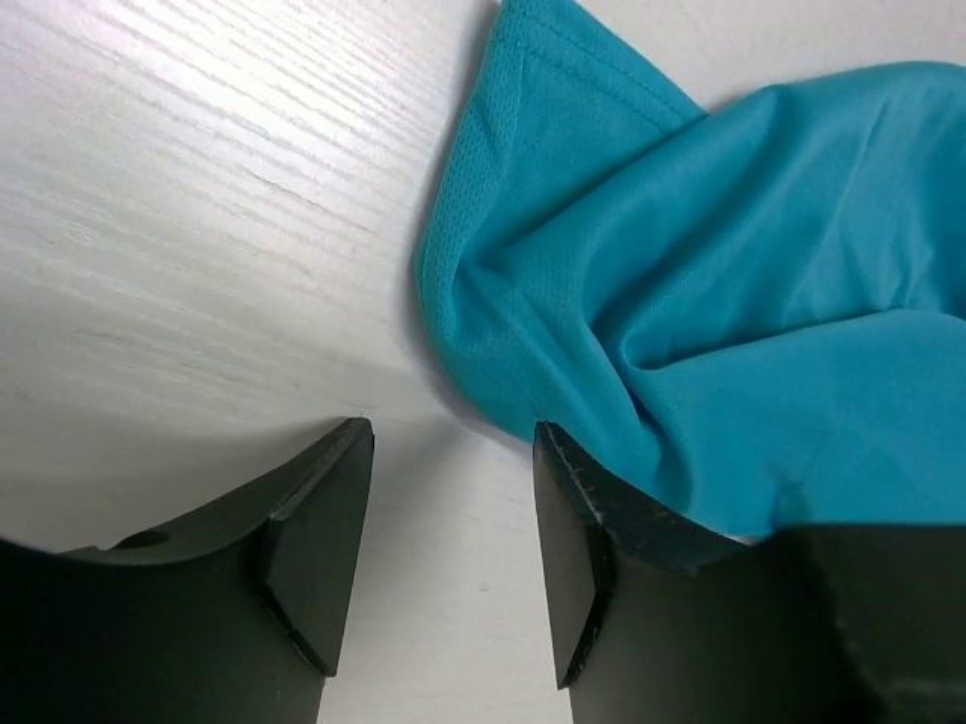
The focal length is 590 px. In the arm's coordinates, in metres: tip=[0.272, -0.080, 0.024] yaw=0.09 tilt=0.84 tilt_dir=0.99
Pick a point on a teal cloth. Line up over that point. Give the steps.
Teal cloth: pixel (722, 293)
Going straight down, the gripper lands at: (423, 419)
Error right in the image ≈ 0.117 m
Error up in the image ≈ 0.026 m
Image right, in the arm's axes = (cos(yaw), sin(yaw)) = (cos(0.09), sin(0.09)) = (0.996, 0.090)
Image up, in the arm's axes = (-sin(yaw), cos(yaw)) = (-0.090, 0.996)
Move = error right × image right + error up × image up = 0.117 × (0.996, 0.090) + 0.026 × (-0.090, 0.996) = (0.114, 0.036) m
Goal = tip + move = (0.272, -0.080) + (0.114, 0.036) = (0.386, -0.044) m
Distance to move = √(0.114² + 0.036²) = 0.120 m
Lined up to begin with (within 0.02 m)? 0.120 ≥ 0.02, so no
